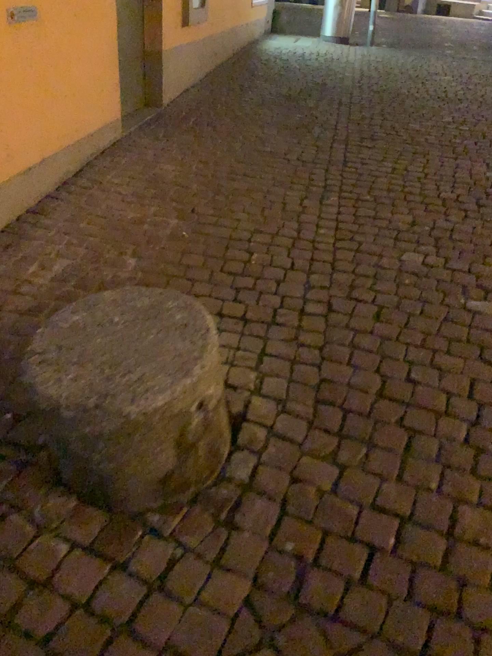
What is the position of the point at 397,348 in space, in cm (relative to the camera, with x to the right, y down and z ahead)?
(57, 10, 203)

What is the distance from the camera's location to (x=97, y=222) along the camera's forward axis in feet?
8.79

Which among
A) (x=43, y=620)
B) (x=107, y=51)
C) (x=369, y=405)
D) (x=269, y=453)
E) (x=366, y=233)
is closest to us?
(x=43, y=620)

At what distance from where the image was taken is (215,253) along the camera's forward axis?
254 cm

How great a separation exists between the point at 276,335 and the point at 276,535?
84 centimetres

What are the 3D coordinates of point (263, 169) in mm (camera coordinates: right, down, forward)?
(124, -997, 3572)

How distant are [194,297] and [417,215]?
5.09 ft

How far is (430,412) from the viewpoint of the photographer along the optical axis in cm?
175

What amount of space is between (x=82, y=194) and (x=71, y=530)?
205cm

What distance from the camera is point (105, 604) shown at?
121 centimetres

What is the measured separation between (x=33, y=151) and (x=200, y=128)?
1809 millimetres

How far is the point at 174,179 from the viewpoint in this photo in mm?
3242

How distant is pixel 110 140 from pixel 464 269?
95.3 inches

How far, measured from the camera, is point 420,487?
4.95 ft

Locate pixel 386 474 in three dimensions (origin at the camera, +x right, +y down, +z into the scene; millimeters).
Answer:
(404, 436, 1549)

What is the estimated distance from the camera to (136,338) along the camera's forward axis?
53.3 inches

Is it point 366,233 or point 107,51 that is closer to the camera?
point 366,233

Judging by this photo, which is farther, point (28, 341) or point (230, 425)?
point (28, 341)

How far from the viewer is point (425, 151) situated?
13.5 feet

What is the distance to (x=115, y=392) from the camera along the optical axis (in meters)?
1.20

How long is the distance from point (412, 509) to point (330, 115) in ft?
13.9

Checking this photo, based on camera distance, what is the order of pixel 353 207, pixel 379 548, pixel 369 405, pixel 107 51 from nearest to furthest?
pixel 379 548, pixel 369 405, pixel 353 207, pixel 107 51

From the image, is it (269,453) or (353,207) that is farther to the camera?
(353,207)
